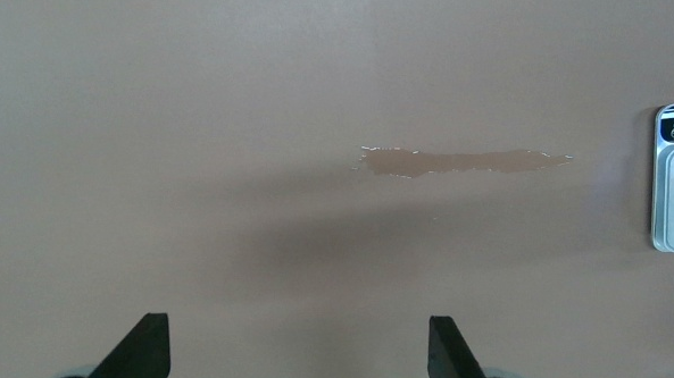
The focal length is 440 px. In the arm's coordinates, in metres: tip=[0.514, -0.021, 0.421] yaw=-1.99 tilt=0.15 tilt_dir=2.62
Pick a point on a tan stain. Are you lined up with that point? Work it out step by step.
Tan stain: pixel (401, 162)
Going straight down, the gripper lands at: (325, 131)
Error right in the picture ≈ 0.101 m
Error up in the picture ≈ -0.045 m
Picture right, in the arm's axes = (cos(yaw), sin(yaw)) = (cos(-1.99), sin(-1.99)) = (-0.407, -0.913)
Picture up, in the arm's axes = (-sin(yaw), cos(yaw)) = (0.913, -0.407)
Move = error right * picture right + error up * picture up = 0.101 * (-0.407, -0.913) + (-0.045) * (0.913, -0.407) = (-0.082, -0.074) m
Target = tip + move = (0.514, -0.021) + (-0.082, -0.074) = (0.432, -0.095) m
Distance to move = sqrt((-0.082)^2 + (-0.074)^2) = 0.110 m
Lined up (within 0.02 m)? 0.110 >= 0.02, so no
